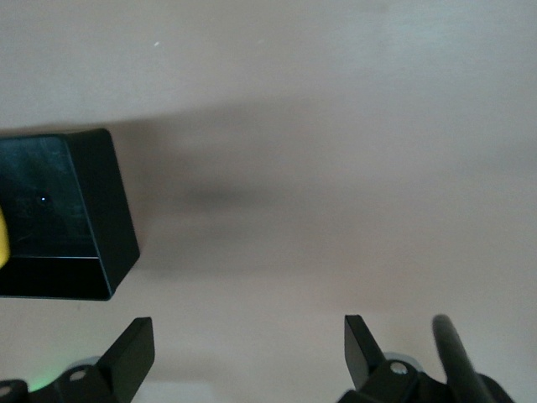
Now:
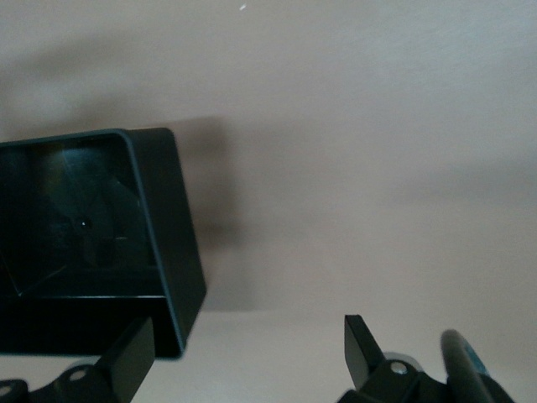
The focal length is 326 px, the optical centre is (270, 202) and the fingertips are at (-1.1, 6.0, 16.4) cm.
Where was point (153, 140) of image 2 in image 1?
[89, 139]
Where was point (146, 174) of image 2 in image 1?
[81, 165]
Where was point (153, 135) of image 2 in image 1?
[89, 135]
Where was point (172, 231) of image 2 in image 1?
[106, 208]
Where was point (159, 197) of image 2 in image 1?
[93, 182]
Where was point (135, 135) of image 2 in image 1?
[71, 137]
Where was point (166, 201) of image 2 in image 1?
[100, 185]
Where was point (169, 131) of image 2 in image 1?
[105, 130]
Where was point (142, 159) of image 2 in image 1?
[77, 154]
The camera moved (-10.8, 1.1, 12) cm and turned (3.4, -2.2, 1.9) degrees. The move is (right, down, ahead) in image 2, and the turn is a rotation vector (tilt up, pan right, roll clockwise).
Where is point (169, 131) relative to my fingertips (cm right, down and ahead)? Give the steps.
In image 1: (105, 130)
Lens distortion: small
Without the rotation = (105, 130) rotated by (-3.4, 2.2, -1.9) degrees = (120, 156)
Shift in x = 120 - 169 = -49 px
Pixels from centre = 120 - 270 = -150 px
Depth = (focal length * move right - pixels from centre * move ahead) / shift = (326 * (-10.8) - (-150) * 12) / (-49) = (-3520.8 - (-1800)) / (-49) = -1720.8 / (-49) = 35.1 cm
Right of the camera = (x - centre x) * depth / focal length = (169 - 270) * 35.1 / 326 = -10.9 cm
Down from the camera = (y - centre y) * depth / focal length = (131 - 202) * 35.1 / 326 = -7.6 cm
From the fingertips = (right, down, depth) - fingertips = (-10.9, -7.6, 35.1) - (-1.1, 6.0, 16.4) = (-9.8, -13.6, 18.7) cm
Between the fingers? no
